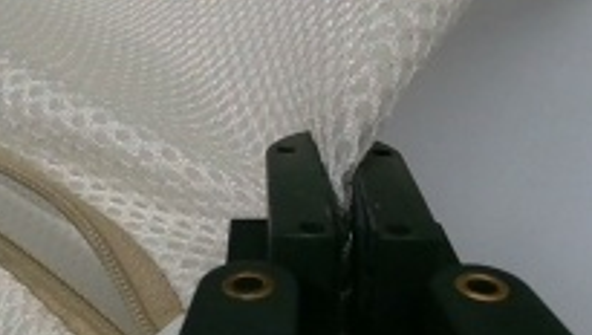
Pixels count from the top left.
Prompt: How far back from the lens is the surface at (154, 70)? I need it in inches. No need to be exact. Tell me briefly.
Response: The surface at (154, 70) appears at a camera distance of 7 in.

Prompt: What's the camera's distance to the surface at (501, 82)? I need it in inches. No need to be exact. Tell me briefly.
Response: From where the picture was taken, the surface at (501, 82) is about 9 in away.

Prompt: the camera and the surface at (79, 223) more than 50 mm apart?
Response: yep

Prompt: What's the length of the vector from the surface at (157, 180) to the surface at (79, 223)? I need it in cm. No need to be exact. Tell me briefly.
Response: As the crow flies, the surface at (157, 180) to the surface at (79, 223) is 2 cm.

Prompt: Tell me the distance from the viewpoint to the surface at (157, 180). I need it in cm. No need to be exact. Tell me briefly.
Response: The camera sees the surface at (157, 180) at a depth of 12 cm.

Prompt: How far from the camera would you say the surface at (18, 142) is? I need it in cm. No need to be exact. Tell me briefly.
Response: The range from the camera to the surface at (18, 142) is 14 cm.

